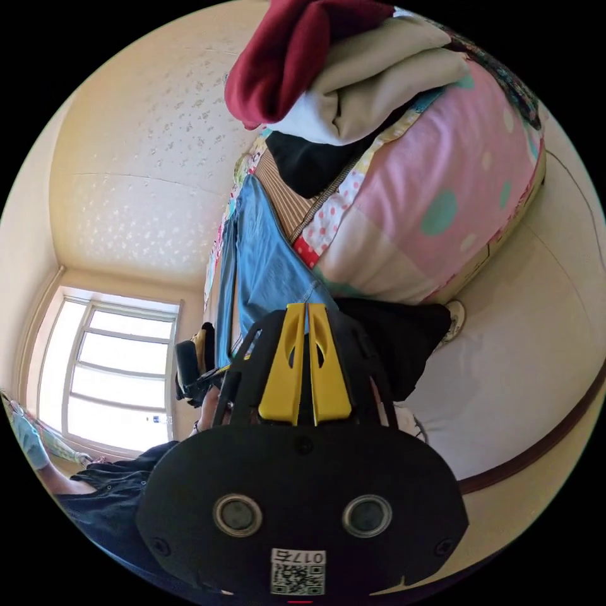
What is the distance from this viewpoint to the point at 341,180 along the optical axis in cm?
18.8

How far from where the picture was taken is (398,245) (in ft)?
0.64

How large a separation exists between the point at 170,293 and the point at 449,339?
2.69 metres

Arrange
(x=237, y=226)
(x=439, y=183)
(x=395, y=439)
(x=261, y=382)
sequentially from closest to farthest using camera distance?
(x=395, y=439) → (x=261, y=382) → (x=439, y=183) → (x=237, y=226)

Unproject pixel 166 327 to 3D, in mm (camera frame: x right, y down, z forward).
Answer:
(-1782, 231, 1891)

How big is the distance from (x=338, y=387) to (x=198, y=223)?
2.01 metres

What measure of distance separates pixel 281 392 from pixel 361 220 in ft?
0.62

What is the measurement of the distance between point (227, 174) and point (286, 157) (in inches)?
59.27

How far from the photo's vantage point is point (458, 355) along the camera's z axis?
491 mm

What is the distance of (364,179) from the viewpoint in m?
0.16

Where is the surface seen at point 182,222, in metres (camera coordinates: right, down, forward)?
(-1.227, -0.877, 1.426)

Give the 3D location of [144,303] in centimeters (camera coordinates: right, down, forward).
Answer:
(-202.9, -6.9, 171.5)

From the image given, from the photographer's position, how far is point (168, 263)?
5.710ft

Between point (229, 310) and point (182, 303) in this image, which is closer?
point (229, 310)

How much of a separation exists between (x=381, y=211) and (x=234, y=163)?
1.62 metres

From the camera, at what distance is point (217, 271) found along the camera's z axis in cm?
107.9

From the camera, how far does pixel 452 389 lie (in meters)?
0.49

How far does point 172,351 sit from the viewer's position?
1.66m

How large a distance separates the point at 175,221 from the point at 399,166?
6.617 ft

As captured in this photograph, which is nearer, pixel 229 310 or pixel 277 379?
pixel 277 379

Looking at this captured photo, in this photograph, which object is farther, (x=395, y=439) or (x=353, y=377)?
(x=353, y=377)

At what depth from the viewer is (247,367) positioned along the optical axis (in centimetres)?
7.4

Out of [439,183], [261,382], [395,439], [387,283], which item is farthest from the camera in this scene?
[387,283]
